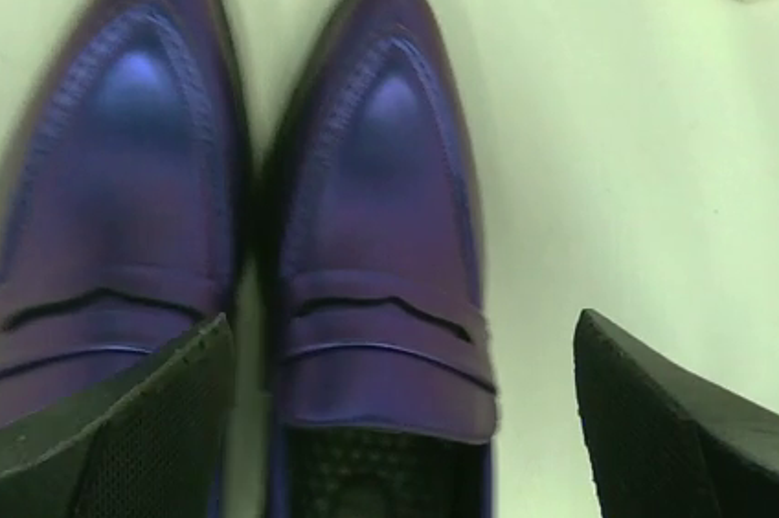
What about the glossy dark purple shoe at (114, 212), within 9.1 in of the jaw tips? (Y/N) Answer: Y
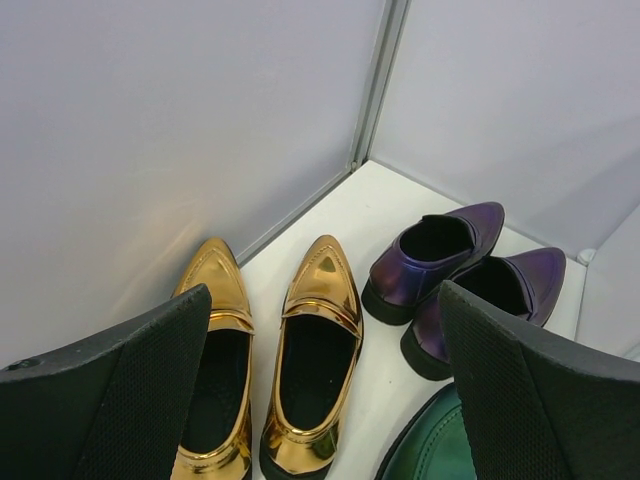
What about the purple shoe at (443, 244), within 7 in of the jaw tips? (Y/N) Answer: N
